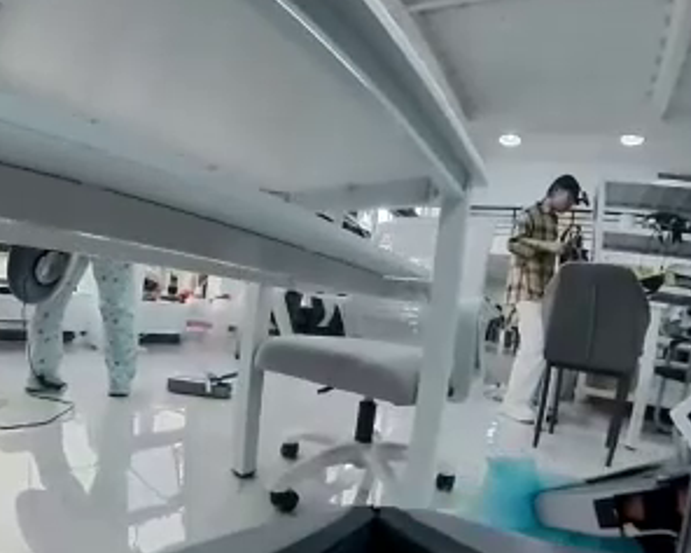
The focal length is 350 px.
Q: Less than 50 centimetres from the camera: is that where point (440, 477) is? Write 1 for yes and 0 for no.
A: 0
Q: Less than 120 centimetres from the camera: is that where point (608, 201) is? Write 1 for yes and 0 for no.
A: 0
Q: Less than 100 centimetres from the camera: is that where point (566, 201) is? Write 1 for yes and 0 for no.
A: 0
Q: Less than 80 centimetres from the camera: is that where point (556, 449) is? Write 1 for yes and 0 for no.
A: 0
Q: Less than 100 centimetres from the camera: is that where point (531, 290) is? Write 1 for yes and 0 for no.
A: 0
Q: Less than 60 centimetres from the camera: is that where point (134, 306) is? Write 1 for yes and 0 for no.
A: 0
